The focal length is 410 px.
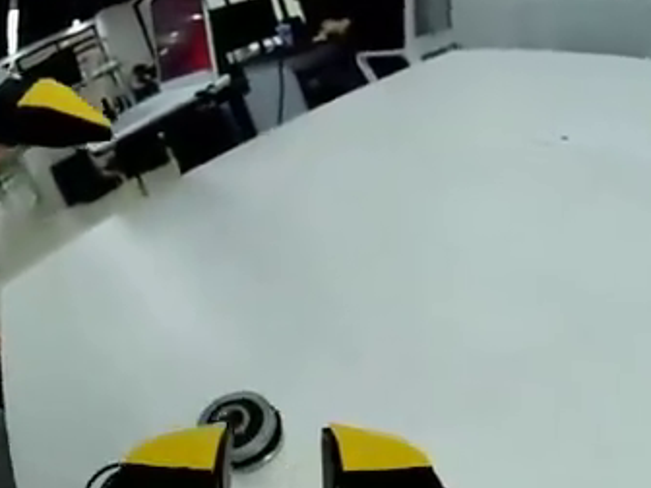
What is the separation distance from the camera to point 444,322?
0.764 ft

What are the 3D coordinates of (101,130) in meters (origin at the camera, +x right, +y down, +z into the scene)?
(-0.099, -0.050, 0.158)

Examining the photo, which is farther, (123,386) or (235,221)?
(235,221)

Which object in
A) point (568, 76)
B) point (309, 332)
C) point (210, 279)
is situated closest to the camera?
point (309, 332)

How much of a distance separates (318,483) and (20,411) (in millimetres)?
240

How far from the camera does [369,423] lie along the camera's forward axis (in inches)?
7.52

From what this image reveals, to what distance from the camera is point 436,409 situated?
187mm

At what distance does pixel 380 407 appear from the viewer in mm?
197

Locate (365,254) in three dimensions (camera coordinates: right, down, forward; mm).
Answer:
(30, 8, 307)

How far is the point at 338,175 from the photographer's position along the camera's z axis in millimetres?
434

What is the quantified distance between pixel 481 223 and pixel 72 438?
1.077ft

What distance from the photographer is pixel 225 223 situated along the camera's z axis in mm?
408

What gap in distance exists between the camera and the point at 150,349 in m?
0.272

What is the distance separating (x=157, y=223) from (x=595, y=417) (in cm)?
45.9

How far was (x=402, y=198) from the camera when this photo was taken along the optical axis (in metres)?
0.361

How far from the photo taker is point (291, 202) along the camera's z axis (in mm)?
408

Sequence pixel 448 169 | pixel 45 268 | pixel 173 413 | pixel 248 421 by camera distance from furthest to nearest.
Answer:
pixel 45 268 > pixel 448 169 > pixel 173 413 > pixel 248 421

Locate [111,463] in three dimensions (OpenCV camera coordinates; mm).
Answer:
(-120, 132, 192)

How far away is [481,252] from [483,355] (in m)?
0.089

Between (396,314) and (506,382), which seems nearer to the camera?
(506,382)

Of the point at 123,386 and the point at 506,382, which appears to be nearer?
the point at 506,382

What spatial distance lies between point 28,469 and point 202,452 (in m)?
0.216
